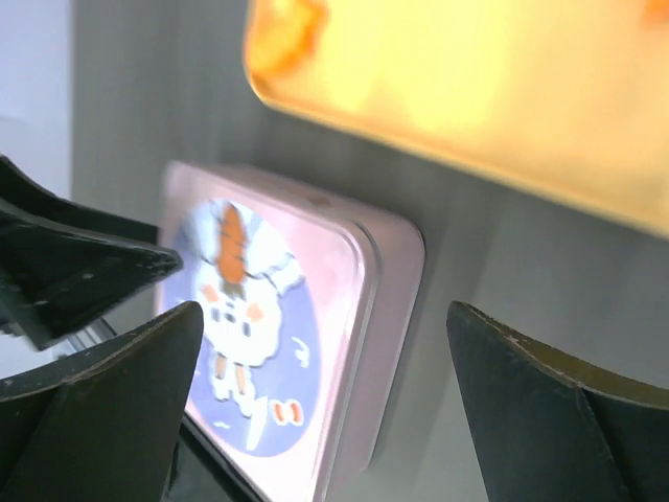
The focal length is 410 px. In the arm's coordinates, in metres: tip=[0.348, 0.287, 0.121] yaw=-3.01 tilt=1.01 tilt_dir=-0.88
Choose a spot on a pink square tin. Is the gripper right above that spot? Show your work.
Pink square tin: at (303, 274)
Spot straight below the gripper: (445, 281)
Offset right in the picture ~ -0.052 m
Offset up in the picture ~ 0.005 m
Picture right, in the arm's axes = (cos(yaw), sin(yaw)) = (cos(-3.01), sin(-3.01)) = (-0.991, -0.131)
Picture up, in the arm's axes = (-sin(yaw), cos(yaw)) = (0.131, -0.991)
Move = offset right * picture right + offset up * picture up = -0.052 * (-0.991, -0.131) + 0.005 * (0.131, -0.991) = (0.052, 0.002) m
Goal = tip + move = (0.348, 0.287) + (0.052, 0.002) = (0.400, 0.289) m
Distance to move = sqrt(0.052**2 + 0.002**2) = 0.052 m
Lined up (within 0.02 m)? 0.052 >= 0.02, so no
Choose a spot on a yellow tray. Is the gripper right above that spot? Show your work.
Yellow tray: at (539, 96)
Spot straight below the gripper: (445, 281)
Offset right in the picture ~ 0.047 m
Offset up in the picture ~ 0.091 m
Picture right, in the arm's axes = (cos(yaw), sin(yaw)) = (cos(-3.01), sin(-3.01)) = (-0.991, -0.131)
Picture up, in the arm's axes = (-sin(yaw), cos(yaw)) = (0.131, -0.991)
Move = offset right * picture right + offset up * picture up = 0.047 * (-0.991, -0.131) + 0.091 * (0.131, -0.991) = (-0.035, -0.096) m
Goal = tip + move = (0.348, 0.287) + (-0.035, -0.096) = (0.313, 0.191) m
Distance to move = sqrt((-0.035)**2 + (-0.096)**2) = 0.102 m
Lined up (within 0.02 m)? 0.102 >= 0.02, so no
